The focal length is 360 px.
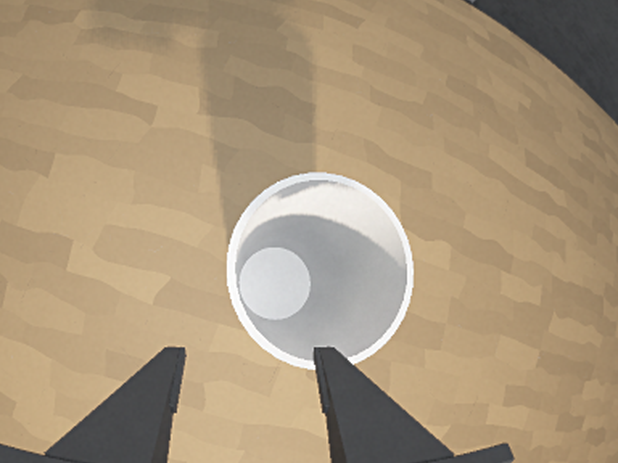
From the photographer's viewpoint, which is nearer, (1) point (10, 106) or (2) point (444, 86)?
(1) point (10, 106)

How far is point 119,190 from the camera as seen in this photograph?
0.723ft

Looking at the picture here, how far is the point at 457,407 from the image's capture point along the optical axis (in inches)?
10.35

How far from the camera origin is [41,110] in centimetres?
21.2

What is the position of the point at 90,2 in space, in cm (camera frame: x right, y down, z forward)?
(-18.8, -21.8, 24.1)

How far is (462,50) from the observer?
34.7 centimetres

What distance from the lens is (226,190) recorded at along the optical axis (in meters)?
0.241

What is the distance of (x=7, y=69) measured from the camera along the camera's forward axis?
0.208 meters

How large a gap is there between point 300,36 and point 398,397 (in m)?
0.307

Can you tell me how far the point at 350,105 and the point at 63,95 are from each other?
0.230 metres

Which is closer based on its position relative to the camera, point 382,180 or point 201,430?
point 201,430

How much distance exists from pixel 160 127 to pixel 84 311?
140 millimetres

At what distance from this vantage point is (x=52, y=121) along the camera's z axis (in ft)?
0.701

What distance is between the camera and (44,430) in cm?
17.1

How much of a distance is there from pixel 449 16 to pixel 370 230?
35.0 centimetres

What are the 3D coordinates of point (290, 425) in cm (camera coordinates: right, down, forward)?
(-0.9, 13.3, 22.3)

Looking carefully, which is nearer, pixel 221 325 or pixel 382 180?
pixel 221 325
